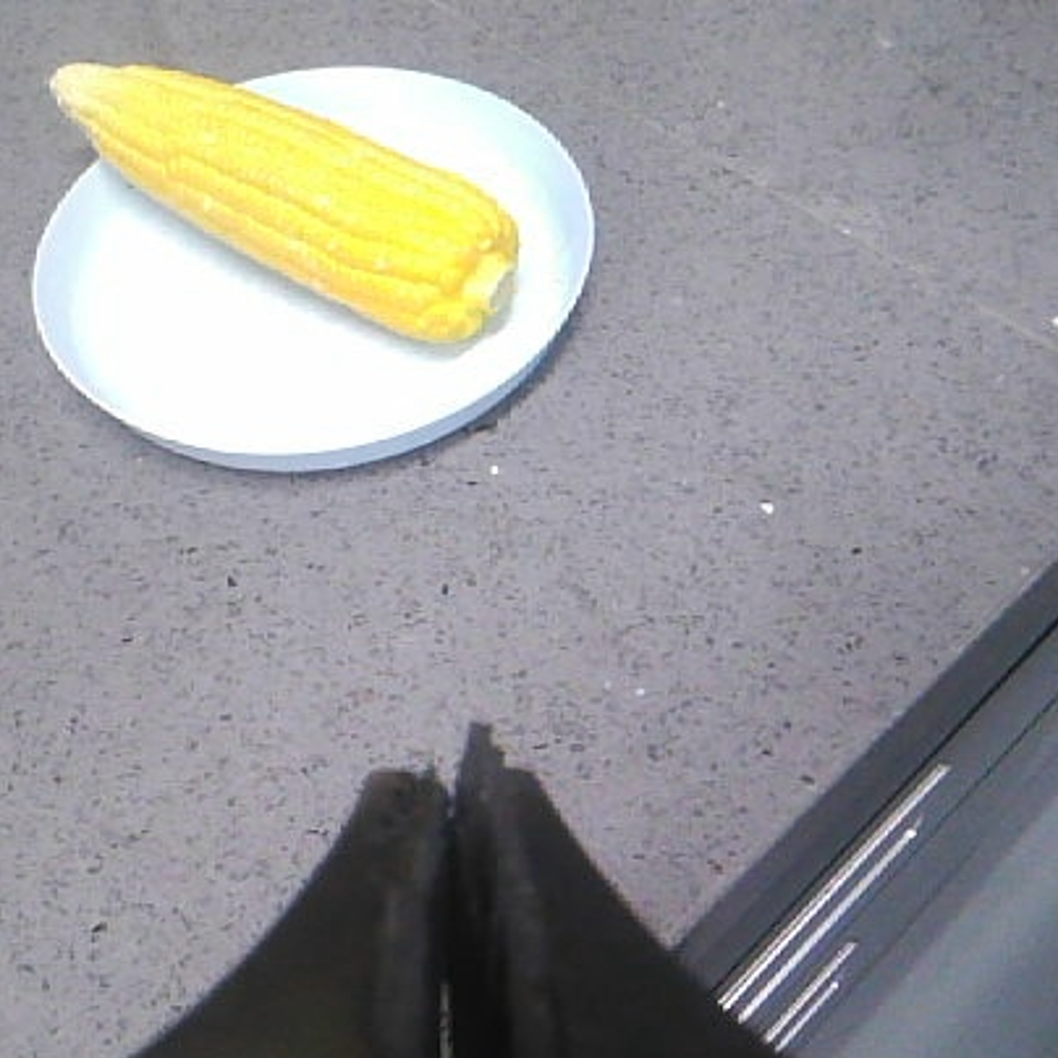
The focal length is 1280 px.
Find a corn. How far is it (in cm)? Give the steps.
Location: (297, 195)
Edge pixels: (242, 255), (313, 114)
Apparent span = sqrt((313 - 242)**2 + (255 - 114)**2) = 158 px
Actual span ~ 4.9 cm
Depth = focal length * actual span / apparent span = 1280 * 4.9 / 158 = 39.7 cm
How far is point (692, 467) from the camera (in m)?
0.379
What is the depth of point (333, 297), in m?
0.401
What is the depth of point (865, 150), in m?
0.454
